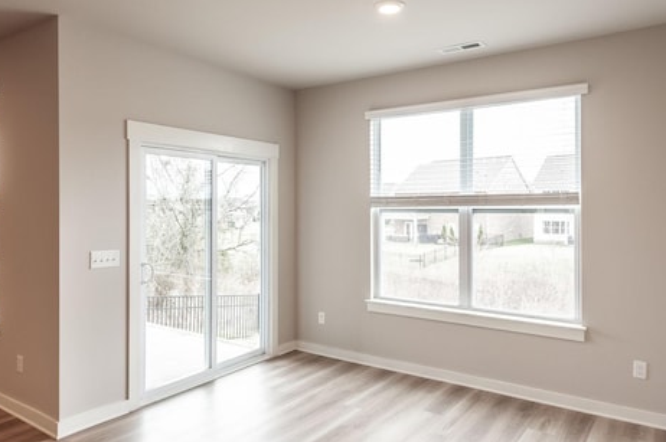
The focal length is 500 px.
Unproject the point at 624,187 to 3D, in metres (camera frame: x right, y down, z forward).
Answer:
(2.00, -0.23, 3.42)

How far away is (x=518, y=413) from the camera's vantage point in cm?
357

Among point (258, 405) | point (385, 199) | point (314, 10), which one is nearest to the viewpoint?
point (314, 10)

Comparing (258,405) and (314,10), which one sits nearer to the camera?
(314,10)

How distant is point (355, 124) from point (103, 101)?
7.34 ft

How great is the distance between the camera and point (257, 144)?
4.62 m

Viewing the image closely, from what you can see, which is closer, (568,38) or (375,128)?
(568,38)

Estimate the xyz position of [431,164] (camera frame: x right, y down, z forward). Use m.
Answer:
(0.86, -0.49, 4.31)

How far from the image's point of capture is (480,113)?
4034 millimetres

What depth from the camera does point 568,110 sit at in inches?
144

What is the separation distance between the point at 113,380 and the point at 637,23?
4.29 meters

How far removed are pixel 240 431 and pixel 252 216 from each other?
6.77 feet

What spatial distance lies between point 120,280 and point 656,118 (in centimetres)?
382

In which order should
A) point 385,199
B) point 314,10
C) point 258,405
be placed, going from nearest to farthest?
point 314,10
point 258,405
point 385,199

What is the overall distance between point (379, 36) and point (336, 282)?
7.85 feet

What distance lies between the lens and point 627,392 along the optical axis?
11.3ft

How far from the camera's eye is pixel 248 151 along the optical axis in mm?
4519

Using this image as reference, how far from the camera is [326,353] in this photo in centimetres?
498

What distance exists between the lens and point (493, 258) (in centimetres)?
403

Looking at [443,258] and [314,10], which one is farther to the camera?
[443,258]

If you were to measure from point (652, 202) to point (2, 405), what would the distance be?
15.6 feet

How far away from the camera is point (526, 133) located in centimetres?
382

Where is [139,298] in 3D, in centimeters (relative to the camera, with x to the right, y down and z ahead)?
(-142, 57, 361)
